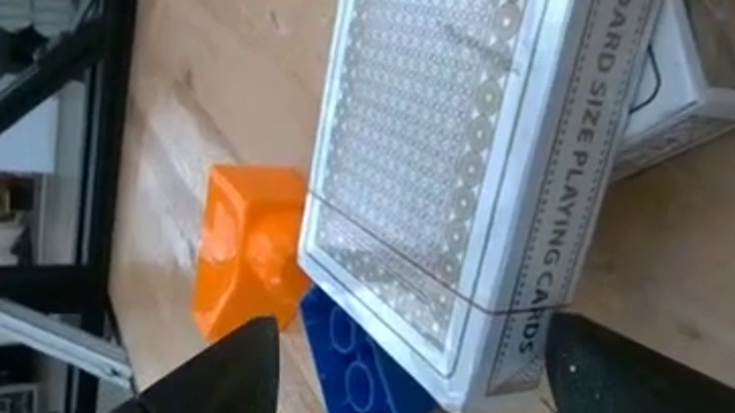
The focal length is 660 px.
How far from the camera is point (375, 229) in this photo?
0.380 feet

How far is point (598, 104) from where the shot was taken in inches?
3.57

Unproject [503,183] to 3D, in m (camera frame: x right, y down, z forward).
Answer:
(0.019, -0.003, 0.093)

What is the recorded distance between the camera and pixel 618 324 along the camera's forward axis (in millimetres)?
105

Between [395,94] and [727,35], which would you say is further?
[395,94]

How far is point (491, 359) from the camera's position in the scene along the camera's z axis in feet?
0.314

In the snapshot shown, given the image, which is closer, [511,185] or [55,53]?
[511,185]

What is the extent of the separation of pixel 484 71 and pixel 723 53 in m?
0.032

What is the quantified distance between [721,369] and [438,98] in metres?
0.056

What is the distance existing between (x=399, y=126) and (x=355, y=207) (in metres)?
0.019

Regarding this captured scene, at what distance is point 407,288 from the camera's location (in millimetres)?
108

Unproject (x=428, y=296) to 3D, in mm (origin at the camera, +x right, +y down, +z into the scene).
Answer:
(10, 14, 104)

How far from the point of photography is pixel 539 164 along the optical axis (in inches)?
3.56

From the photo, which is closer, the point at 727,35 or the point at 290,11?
the point at 727,35

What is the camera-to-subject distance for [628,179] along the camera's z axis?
10.4 centimetres

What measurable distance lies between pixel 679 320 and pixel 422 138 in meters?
0.047

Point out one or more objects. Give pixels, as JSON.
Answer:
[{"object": "blue brick", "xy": [359, 381]}]

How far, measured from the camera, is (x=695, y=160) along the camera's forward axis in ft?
0.313
